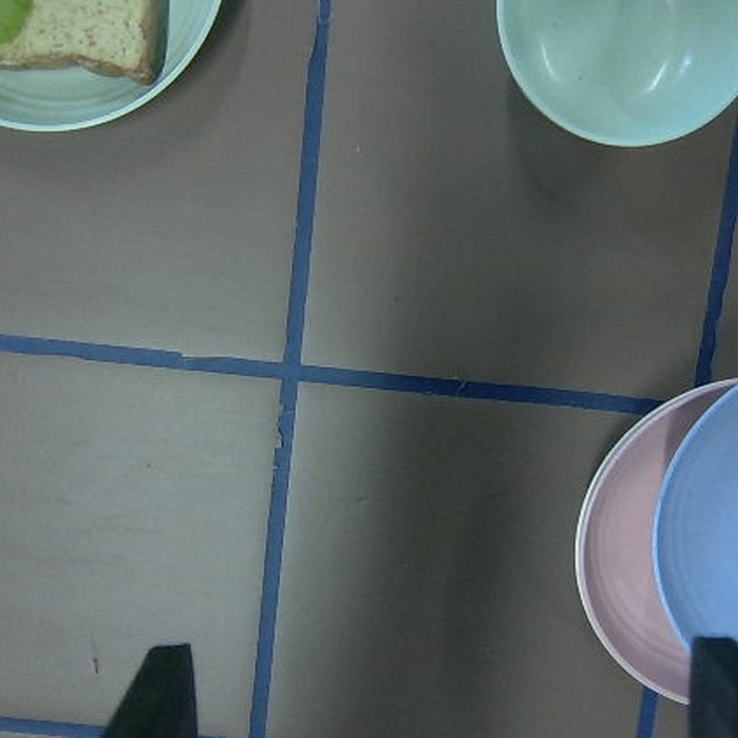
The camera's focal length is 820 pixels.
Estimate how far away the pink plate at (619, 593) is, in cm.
48.8
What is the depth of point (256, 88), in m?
0.455
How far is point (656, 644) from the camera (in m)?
0.496
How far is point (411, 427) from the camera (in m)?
0.489
